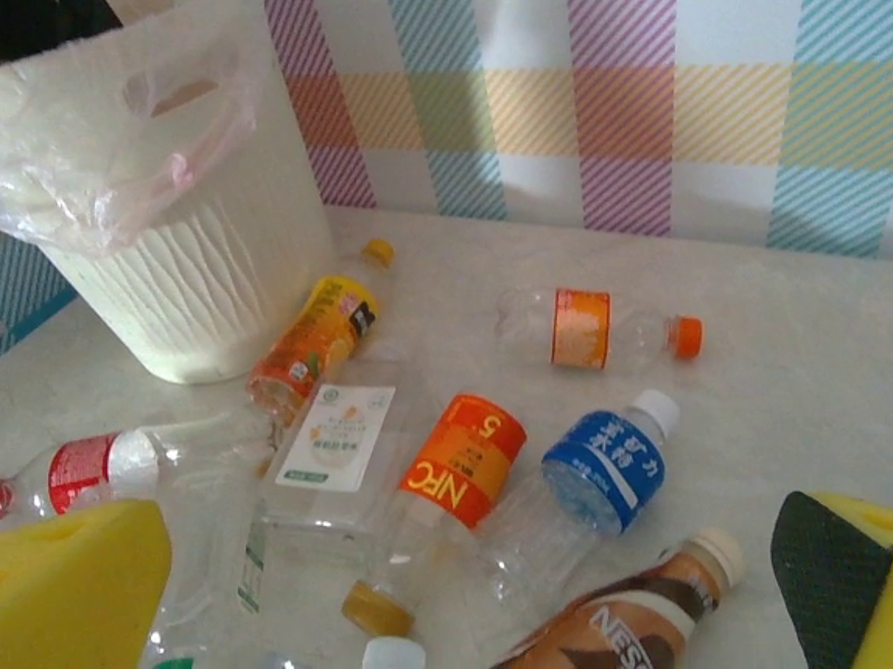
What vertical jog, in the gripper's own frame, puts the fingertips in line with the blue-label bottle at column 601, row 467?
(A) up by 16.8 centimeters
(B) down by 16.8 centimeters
B
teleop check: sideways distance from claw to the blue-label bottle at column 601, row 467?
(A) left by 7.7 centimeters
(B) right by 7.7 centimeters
B
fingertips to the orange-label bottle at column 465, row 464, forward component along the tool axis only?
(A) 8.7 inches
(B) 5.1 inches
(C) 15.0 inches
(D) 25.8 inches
A
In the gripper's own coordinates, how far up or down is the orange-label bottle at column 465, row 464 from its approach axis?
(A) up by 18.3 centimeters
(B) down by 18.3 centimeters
B
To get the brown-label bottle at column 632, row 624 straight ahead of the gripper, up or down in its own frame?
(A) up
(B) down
B
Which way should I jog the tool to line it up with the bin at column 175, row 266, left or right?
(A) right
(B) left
B
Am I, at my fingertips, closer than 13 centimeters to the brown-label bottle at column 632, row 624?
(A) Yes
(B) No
B
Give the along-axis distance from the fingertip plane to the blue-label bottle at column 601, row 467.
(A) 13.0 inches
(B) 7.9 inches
B
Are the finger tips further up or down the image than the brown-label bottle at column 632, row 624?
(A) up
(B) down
A
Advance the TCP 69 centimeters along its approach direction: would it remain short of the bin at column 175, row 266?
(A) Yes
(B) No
B
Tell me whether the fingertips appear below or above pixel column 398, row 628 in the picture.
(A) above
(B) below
A
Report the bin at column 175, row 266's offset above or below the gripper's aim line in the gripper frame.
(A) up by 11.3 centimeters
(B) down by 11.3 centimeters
B
